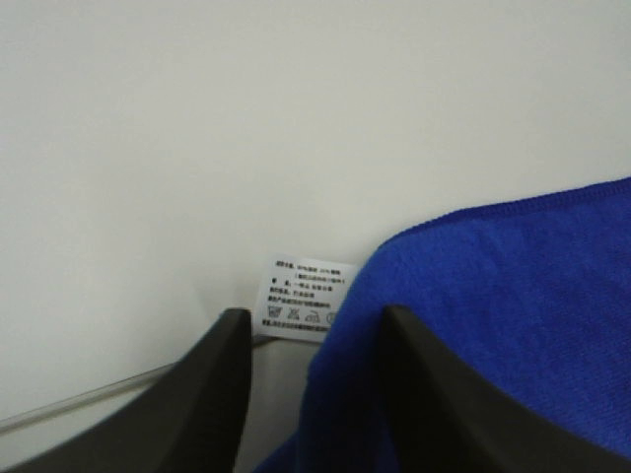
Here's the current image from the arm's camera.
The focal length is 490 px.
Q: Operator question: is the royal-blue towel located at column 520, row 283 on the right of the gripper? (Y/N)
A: Y
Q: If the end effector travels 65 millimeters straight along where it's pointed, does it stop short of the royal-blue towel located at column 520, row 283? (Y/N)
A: N
